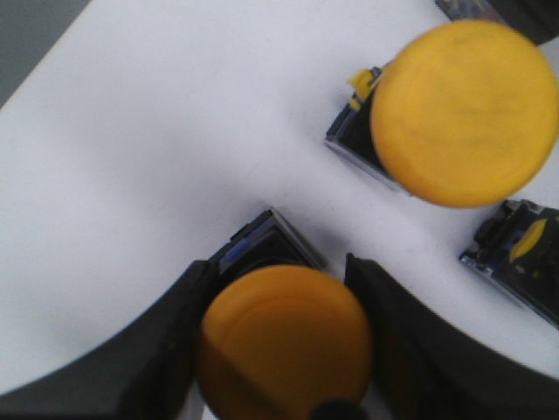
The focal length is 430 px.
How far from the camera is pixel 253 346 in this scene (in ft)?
0.296

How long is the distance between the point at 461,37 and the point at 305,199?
0.290ft

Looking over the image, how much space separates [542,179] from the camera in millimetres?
164

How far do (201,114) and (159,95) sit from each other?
17 millimetres

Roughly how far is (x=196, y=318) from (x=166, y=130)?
0.083 metres

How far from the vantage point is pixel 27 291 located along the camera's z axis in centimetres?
16.2

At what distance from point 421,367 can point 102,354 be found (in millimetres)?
55

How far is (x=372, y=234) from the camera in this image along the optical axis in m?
0.164

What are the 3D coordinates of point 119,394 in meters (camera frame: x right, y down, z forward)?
(-0.022, 0.028, 0.060)

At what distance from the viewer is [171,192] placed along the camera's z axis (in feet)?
0.528

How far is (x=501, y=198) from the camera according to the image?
9.0 centimetres

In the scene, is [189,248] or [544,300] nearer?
[544,300]

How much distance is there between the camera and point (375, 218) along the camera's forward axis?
16.3 centimetres

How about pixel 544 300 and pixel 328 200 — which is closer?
pixel 544 300

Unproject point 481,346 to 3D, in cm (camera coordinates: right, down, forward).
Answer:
(3.6, 2.8, 7.8)

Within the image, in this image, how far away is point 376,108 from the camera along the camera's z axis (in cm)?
8.9

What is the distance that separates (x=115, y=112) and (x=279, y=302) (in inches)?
4.09

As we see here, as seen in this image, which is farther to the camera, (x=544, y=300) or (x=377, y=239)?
(x=377, y=239)

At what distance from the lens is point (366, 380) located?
93 mm

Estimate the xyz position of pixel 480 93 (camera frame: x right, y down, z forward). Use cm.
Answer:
(4.0, -1.9, 8.6)

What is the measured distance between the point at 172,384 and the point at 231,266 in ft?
0.182
